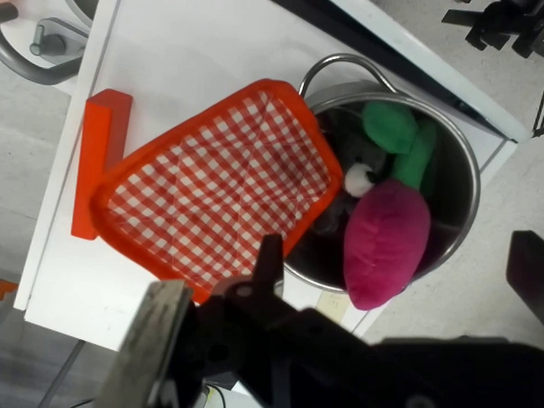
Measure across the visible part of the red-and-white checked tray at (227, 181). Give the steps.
True span ≈ 10.7 cm
Edge pixels: (122, 252), (323, 138)
Span in pixels = √((323 − 122)² + (252 − 138)²) = 231 px
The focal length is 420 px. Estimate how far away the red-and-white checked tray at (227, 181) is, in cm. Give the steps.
Distance from the camera = focal length × true span ÷ span in pixels = 420 × 10.7 ÷ 231 = 19.5 cm
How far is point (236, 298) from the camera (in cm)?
11.0
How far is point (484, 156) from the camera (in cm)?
27.5
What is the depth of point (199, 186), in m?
0.191
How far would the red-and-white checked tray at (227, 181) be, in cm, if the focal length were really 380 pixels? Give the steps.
Distance from the camera = focal length × true span ÷ span in pixels = 380 × 10.7 ÷ 231 = 17.6 cm
